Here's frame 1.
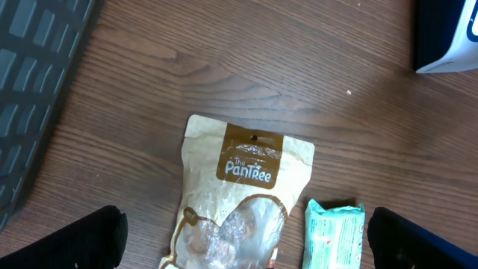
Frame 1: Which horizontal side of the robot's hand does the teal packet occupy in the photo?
right
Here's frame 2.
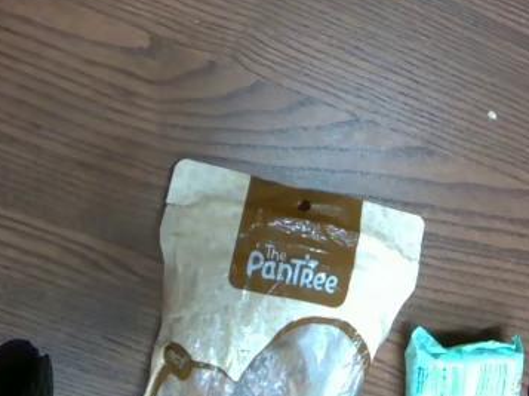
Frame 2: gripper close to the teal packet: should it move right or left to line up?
right
